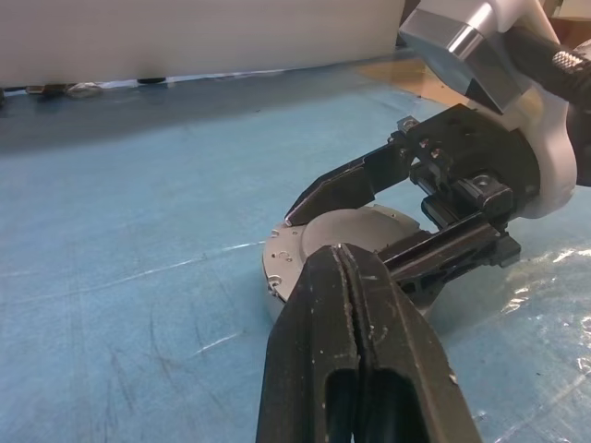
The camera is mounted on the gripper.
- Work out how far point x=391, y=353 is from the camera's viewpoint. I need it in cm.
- Its depth is about 6.2 cm.
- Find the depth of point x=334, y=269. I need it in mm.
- That's 83 mm.
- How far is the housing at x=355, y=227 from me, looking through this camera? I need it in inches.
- Depth: 7.3 in.
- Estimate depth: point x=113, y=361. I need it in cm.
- Maybe 17.5 cm.
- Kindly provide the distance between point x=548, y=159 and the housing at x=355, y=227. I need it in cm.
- Somewhere around 8.6 cm.
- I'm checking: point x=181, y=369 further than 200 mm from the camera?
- No.
